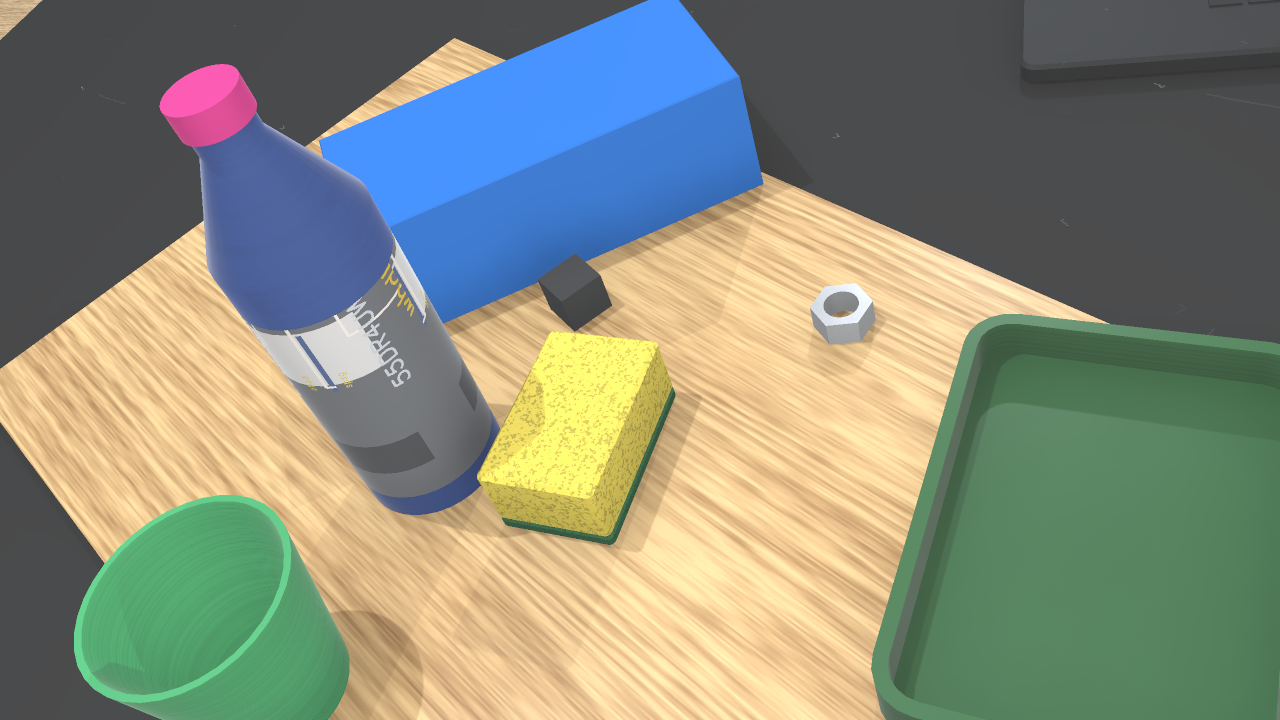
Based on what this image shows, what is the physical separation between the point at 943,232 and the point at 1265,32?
0.668 feet

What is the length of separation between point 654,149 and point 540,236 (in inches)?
2.97

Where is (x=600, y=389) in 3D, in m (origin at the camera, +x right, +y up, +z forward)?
(-0.018, -0.013, 0.511)

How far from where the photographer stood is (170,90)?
409mm

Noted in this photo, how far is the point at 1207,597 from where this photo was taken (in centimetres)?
41.9

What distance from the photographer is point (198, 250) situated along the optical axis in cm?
72.9

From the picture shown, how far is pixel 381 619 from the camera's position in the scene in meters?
0.51

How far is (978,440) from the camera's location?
0.49m

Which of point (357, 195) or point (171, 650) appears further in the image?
point (171, 650)

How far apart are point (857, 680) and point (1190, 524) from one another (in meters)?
0.14

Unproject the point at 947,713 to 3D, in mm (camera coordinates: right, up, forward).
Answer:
(106, -122, 395)

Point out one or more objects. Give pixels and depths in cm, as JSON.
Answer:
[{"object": "bottle", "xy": [332, 300], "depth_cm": 44.0}, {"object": "box", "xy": [556, 154], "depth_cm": 57.6}]

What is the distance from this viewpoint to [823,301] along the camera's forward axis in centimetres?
54.7

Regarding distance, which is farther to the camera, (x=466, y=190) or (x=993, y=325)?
(x=466, y=190)

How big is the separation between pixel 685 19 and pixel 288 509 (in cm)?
33.2

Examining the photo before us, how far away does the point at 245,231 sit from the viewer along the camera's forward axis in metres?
0.42

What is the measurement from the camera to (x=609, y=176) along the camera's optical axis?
0.59m

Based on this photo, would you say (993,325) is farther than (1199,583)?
Yes
